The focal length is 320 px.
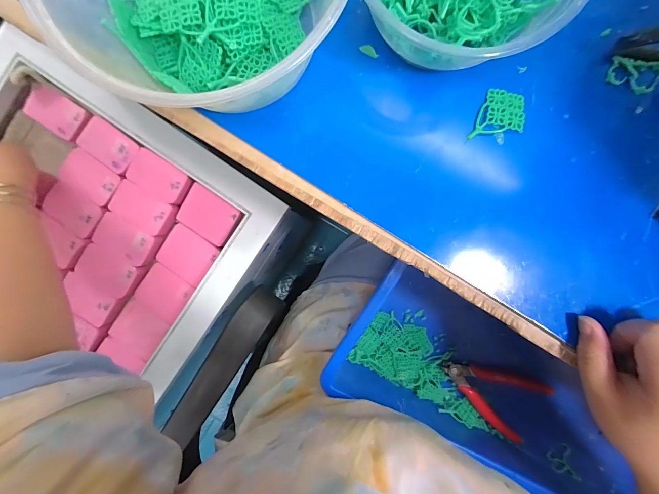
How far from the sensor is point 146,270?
0.414 metres

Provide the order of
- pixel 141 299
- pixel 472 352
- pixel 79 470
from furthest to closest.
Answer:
pixel 141 299
pixel 472 352
pixel 79 470

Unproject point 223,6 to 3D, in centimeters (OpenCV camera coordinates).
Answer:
(-6.4, -14.6, 19.4)

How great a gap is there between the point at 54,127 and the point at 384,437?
513mm

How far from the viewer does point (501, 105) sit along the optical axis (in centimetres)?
22.0

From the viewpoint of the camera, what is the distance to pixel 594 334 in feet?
0.691

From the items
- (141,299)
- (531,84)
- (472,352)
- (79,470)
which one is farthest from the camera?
(141,299)

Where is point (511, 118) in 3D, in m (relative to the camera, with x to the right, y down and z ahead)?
(0.126, -0.089, 0.220)

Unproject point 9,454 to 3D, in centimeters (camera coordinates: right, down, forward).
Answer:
(-17.4, 11.3, 17.3)

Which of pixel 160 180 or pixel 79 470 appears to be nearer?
pixel 79 470

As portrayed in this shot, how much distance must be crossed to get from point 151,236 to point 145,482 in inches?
11.30

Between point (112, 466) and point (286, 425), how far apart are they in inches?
4.90

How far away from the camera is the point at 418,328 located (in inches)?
14.84

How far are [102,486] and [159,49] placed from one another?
0.272 m

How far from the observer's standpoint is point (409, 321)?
1.241 ft

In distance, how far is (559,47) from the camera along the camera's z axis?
22.1 centimetres

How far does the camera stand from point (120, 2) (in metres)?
0.202

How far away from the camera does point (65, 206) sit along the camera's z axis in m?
0.400

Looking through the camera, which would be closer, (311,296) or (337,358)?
(337,358)

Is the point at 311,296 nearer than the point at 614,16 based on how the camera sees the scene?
No

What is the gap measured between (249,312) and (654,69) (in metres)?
0.434

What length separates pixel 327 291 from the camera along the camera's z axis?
46.6 cm

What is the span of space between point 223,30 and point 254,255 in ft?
0.797
